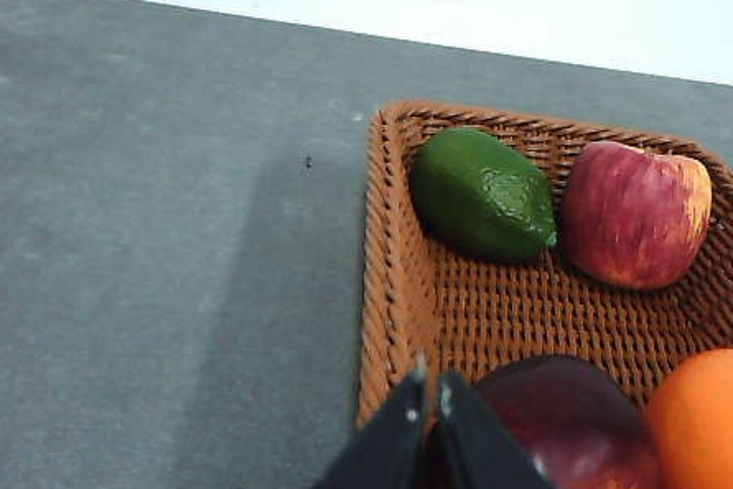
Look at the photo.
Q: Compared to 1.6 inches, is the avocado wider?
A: Yes
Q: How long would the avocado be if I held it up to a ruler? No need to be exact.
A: 3 inches
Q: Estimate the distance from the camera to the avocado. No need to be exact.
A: 14 inches
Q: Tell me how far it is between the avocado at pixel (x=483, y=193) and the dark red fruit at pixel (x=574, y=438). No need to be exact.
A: 7 inches
